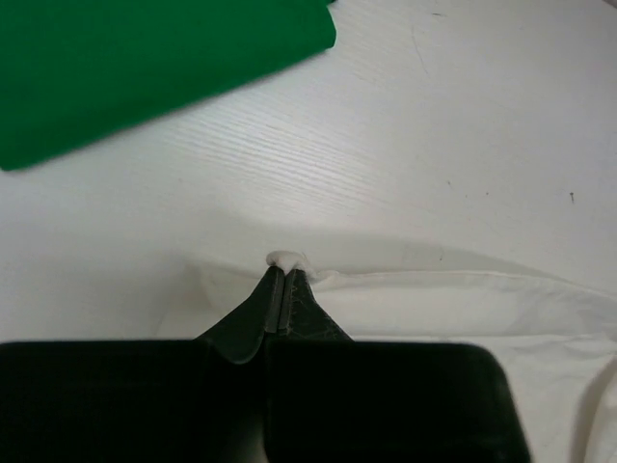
What's the depth to the surface at (374, 255) (cm)? Reply in plain English. Answer: Relative to the camera, the surface at (374, 255) sits at a depth of 28.7 centimetres.
What's the distance from my viewpoint to the surface at (468, 191) (cm)? Reply in plain English. Answer: The surface at (468, 191) sits 30.3 centimetres from the camera.
Please report the distance between the lens and the surface at (463, 95). (Unit: cm) Reply in plain English. Answer: Seen from the camera, the surface at (463, 95) lies at a depth of 29.6 centimetres.
Work out how far the surface at (394, 106) is from the camera's viewpoint. (Unit: cm) Reply in plain English. Answer: The surface at (394, 106) is at a depth of 28.3 centimetres.
Measured from the camera, is the surface at (132, 411) farther than the surface at (215, 333)? True or false? Answer: false
What depth would a depth sensor at the camera report for the surface at (237, 223) (cm)? Reply in plain English. Answer: The depth of the surface at (237, 223) is 26.1 centimetres.
How far apart are the surface at (463, 95) and the surface at (237, 223) in real space, point to point (cm)? Reply in plain English. Answer: Measured in 3D, the distance from the surface at (463, 95) to the surface at (237, 223) is 20.2 centimetres.
